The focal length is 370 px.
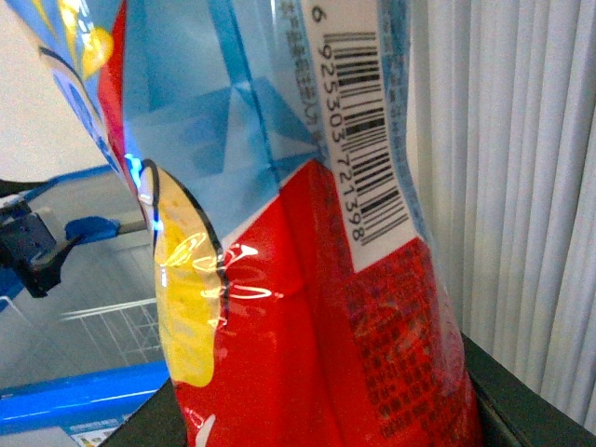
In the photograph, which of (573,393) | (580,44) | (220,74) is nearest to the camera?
(220,74)

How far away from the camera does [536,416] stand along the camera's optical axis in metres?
0.063

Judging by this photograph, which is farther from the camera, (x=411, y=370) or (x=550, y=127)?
(x=550, y=127)

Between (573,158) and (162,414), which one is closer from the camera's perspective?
(162,414)

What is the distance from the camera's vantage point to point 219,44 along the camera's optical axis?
2.04 inches

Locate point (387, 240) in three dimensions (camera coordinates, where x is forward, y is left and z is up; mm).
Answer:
(65, -16, -2)

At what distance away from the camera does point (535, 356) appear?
1.899 ft

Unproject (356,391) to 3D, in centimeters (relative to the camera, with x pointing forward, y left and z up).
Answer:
(6.0, -0.9, -2.7)

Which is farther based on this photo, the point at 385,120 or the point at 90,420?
the point at 90,420

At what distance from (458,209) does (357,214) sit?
67.4 cm

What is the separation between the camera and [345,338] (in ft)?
0.198

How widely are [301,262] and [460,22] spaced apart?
0.582 m

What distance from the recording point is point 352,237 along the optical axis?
0.203 ft

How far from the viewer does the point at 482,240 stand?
625 millimetres

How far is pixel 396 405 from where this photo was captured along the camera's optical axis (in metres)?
0.061

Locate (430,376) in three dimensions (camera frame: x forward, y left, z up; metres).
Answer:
(0.063, -0.023, -0.026)

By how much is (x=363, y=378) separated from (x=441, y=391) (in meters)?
0.015

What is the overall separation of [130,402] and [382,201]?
0.382 meters

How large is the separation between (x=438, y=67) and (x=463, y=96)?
0.075 m

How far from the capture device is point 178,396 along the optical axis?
6.6 cm

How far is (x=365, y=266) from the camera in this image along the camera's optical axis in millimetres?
63

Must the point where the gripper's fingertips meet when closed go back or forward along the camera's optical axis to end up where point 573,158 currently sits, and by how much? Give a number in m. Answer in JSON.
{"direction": "forward", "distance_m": 0.300}

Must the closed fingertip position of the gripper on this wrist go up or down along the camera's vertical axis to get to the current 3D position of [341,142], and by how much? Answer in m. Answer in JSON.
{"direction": "up", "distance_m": 0.036}

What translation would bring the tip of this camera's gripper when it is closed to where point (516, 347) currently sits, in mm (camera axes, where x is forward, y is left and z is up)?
(529, -366, -183)

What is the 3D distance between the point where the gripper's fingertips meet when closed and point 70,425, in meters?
0.399

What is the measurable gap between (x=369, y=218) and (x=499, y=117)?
523 millimetres

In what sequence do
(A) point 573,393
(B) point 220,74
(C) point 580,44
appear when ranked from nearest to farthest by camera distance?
(B) point 220,74, (C) point 580,44, (A) point 573,393
